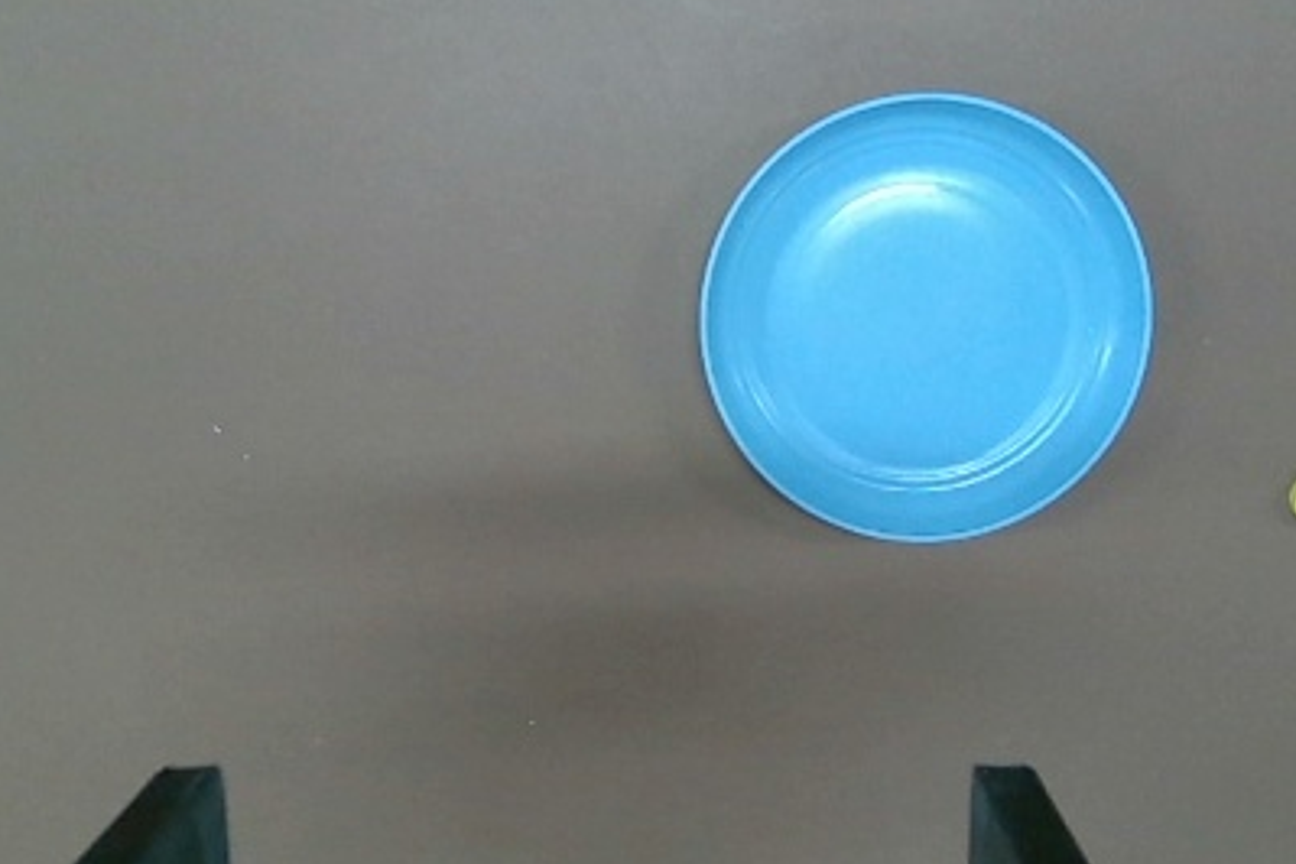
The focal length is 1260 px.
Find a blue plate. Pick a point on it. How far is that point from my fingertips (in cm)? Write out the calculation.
Where the fingertips would meet: at (603, 795), depth ~ 16.4 cm
Blue plate: at (927, 306), depth ~ 56.6 cm
Forward = object depth - fingertip depth = 56.6 - 16.4 = 40.2 cm
Right of the fingertips ~ 12.0 cm
Down from the fingertips ~ -6.8 cm
Straight-line distance = sqrt(forward**2 + right**2 + down**2) = sqrt(40.2**2 + 12.0**2 + (-6.8)**2) = 42.5 cm
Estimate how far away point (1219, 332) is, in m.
0.573
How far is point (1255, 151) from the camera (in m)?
0.565
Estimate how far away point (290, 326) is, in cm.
57.9
